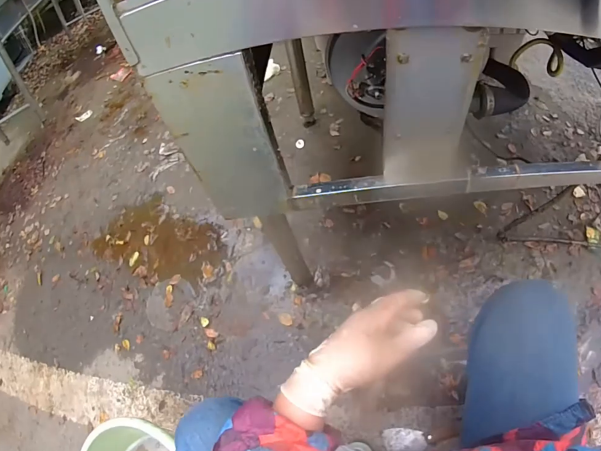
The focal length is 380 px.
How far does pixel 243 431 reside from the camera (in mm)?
313

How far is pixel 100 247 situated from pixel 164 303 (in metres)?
0.403

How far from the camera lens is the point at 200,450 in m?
0.347

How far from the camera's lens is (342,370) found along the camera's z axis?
323 mm

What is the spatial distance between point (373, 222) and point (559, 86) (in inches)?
38.38

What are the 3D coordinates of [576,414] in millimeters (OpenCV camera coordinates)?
(335, 246, 336)

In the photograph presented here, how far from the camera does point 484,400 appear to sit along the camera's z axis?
1.408 ft

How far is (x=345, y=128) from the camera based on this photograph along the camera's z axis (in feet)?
4.046

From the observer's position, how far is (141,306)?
3.485 feet

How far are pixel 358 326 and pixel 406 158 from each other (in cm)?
26.9

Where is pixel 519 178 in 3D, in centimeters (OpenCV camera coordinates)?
(33.1, -7.7, 50.5)

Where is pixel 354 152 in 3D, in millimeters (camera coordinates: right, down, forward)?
(170, -237, 1204)

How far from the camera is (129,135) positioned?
1513mm

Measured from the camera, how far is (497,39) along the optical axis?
1173 millimetres

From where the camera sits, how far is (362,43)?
42.8 centimetres

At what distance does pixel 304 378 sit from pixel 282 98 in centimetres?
123.6

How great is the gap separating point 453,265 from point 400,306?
620 millimetres
